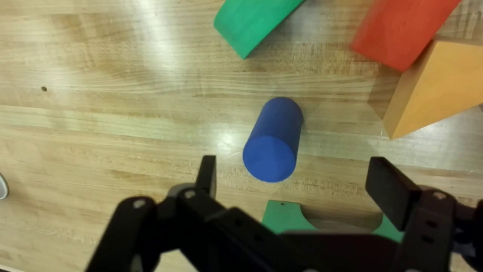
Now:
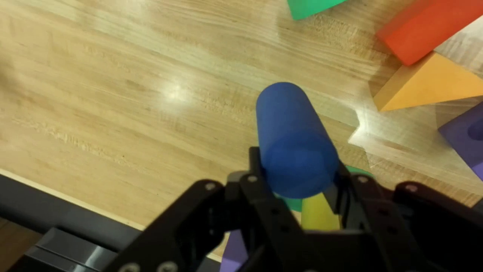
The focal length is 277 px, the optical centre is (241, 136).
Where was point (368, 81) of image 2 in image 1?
[367, 101]
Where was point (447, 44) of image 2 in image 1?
[458, 21]
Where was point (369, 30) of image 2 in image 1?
[341, 40]
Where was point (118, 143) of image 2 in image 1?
hidden
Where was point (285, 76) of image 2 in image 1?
hidden
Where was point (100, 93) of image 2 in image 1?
[94, 189]
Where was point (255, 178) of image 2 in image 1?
on the gripper
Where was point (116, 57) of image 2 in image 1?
[95, 150]
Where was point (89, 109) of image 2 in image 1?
[91, 206]
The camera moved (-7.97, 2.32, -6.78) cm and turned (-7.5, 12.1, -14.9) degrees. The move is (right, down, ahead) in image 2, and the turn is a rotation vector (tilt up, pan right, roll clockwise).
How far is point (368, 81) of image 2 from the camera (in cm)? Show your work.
Match in image 1: (367, 101)
Lens distortion: small
Corrected for the turn = (367, 101) rotated by (7.5, -12.1, 14.9) degrees = (313, 92)
Shift in x = 313 - 368 = -55 px
Pixels from centre = 313 - 241 = 72 px
Depth = (focal length * move right - pixels from centre * move ahead) / shift = (277 * (-7.97) - 72 * (-6.78)) / (-55) = (-2207.69 - (-488.16)) / (-55) = -1719.53 / (-55) = 31.3 cm
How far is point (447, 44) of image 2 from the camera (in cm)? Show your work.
Match in image 1: (458, 21)
Lens distortion: small
Corrected for the turn = (458, 21) rotated by (7.5, -12.1, 14.9) degrees = (407, 44)
Shift in x = 407 - 447 = -40 px
Pixels from centre = 407 - 241 = 166 px
Depth = (focal length * move right - pixels from centre * move ahead) / shift = (277 * (-7.97) - 166 * (-6.78)) / (-40) = (-2207.69 - (-1125.48)) / (-40) = -1082.21 / (-40) = 27.1 cm
